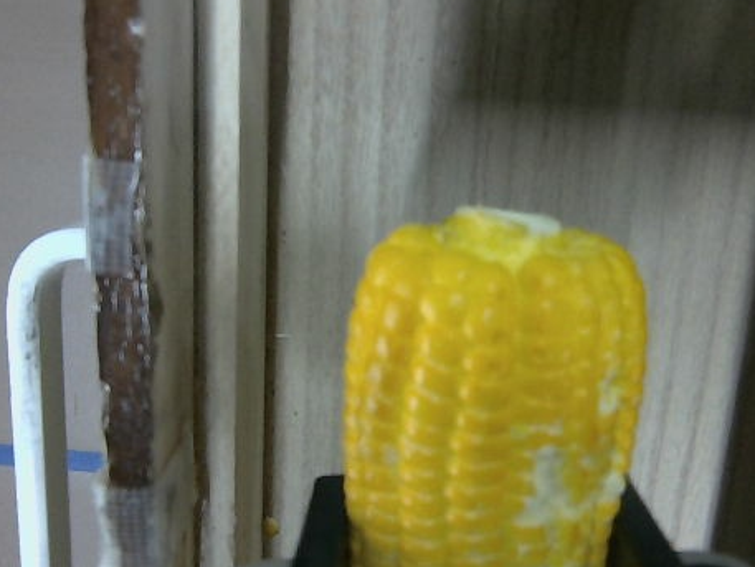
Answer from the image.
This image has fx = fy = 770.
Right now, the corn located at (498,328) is 5.9cm from the gripper tips.
